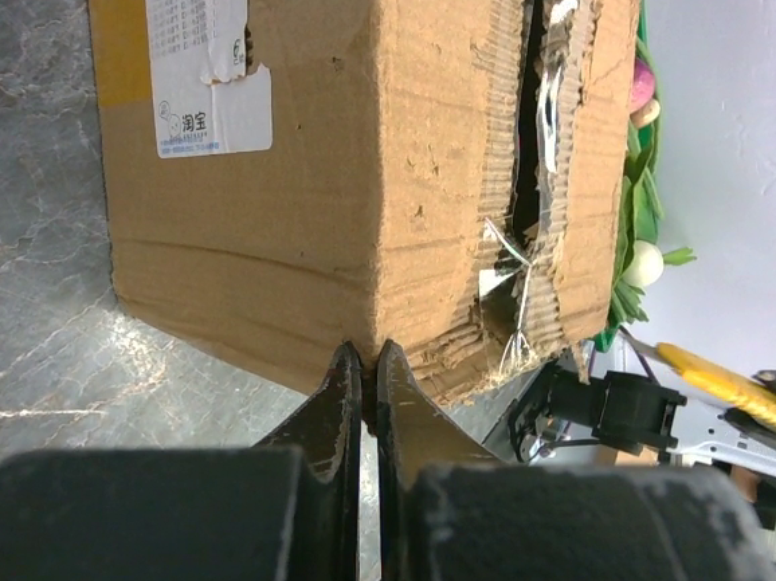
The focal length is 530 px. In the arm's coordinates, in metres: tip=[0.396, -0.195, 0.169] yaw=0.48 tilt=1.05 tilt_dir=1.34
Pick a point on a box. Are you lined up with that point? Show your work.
Box: pixel (309, 121)
Going straight down, the gripper lands at: (127, 295)
Gap right in the image ~ -0.013 m (measured parallel to the ground, though from here the point appears right of the landing spot)
Gap up in the image ~ 0.063 m
Image right, in the arm's axes = (cos(yaw), sin(yaw)) = (cos(0.48), sin(0.48)) = (0.887, 0.462)
Image up, in the arm's axes = (-sin(yaw), cos(yaw)) = (-0.462, 0.887)
Move = gap right * image right + gap up * image up = -0.013 * (0.887, 0.462) + 0.063 * (-0.462, 0.887) = (-0.041, 0.050) m
Target = tip + move = (0.396, -0.195) + (-0.041, 0.050) = (0.355, -0.145) m
Length of the move = sqrt((-0.041)**2 + 0.050**2) = 0.065 m
Lined up (within 0.02 m)? 0.065 >= 0.02, so no
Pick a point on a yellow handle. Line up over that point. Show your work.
Yellow handle: pixel (702, 373)
Going straight down, the gripper lands at: (127, 295)
Gap right in the image ~ 0.127 m
Gap up in the image ~ -0.025 m
Image right, in the arm's axes = (cos(yaw), sin(yaw)) = (cos(0.48), sin(0.48)) = (0.887, 0.462)
Image up, in the arm's axes = (-sin(yaw), cos(yaw)) = (-0.462, 0.887)
Move = gap right * image right + gap up * image up = 0.127 * (0.887, 0.462) + (-0.025) * (-0.462, 0.887) = (0.124, 0.036) m
Target = tip + move = (0.396, -0.195) + (0.124, 0.036) = (0.520, -0.159) m
Length of the move = sqrt(0.124**2 + 0.036**2) = 0.129 m
Already lined up (within 0.02 m)? 0.129 >= 0.02, so no
